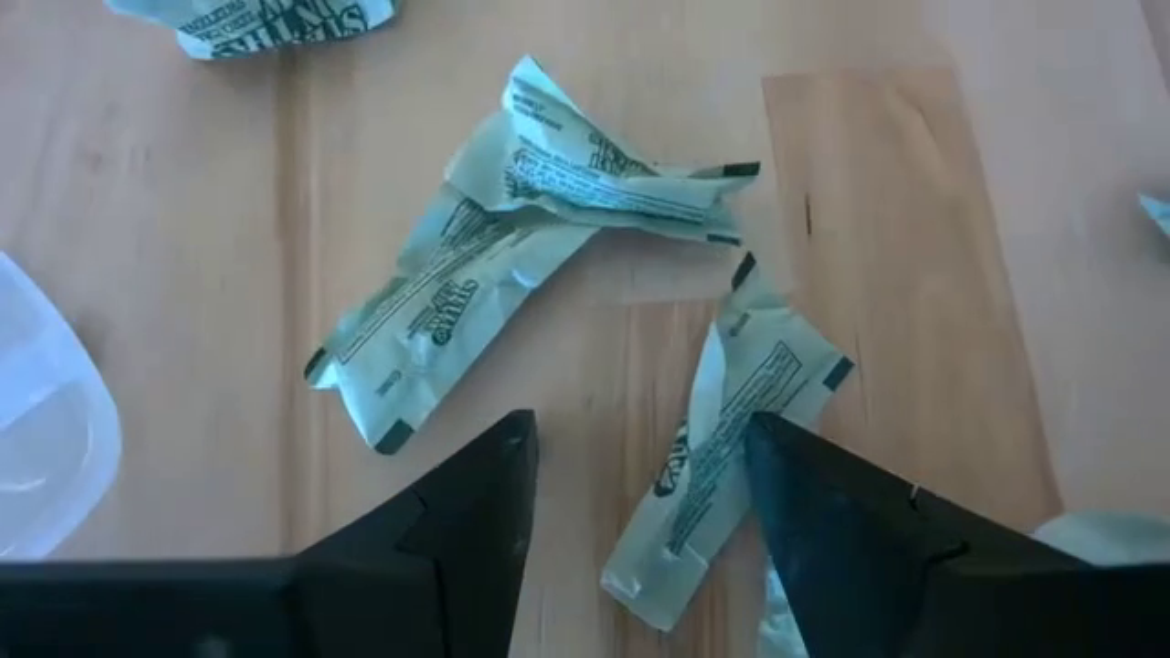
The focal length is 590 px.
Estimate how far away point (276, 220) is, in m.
0.120
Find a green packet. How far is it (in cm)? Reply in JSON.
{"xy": [481, 256], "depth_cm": 11.0}
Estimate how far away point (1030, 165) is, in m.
0.122
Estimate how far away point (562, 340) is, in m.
0.115
